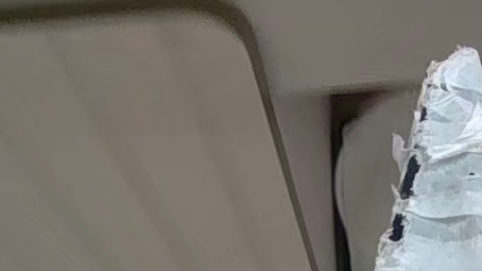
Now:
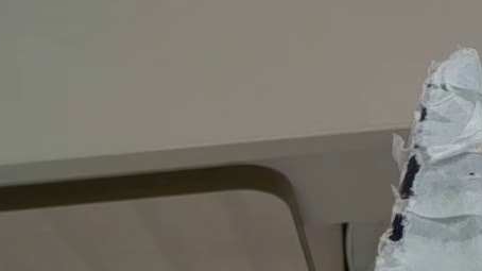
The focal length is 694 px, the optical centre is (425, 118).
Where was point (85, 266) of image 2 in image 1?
out of view
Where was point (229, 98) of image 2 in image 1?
out of view
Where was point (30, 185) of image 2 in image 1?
out of view
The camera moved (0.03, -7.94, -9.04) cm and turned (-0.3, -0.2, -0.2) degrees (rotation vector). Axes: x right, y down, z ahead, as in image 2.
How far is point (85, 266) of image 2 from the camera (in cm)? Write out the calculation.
Same point in image 1: out of view, so can't triangulate
Estimated depth ≈ 40.6 cm
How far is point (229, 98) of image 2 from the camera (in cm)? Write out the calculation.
Same point in image 1: out of view, so can't triangulate
Estimated depth ≈ 35.2 cm
